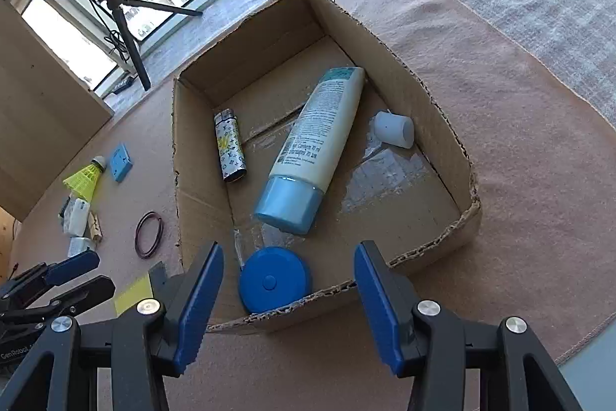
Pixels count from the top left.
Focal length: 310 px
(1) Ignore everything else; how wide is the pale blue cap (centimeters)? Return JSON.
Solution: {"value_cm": 3.8}
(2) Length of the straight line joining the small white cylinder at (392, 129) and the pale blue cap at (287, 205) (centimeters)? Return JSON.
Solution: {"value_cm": 8.5}
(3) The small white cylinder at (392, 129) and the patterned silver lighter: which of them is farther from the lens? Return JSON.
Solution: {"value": "patterned silver lighter"}
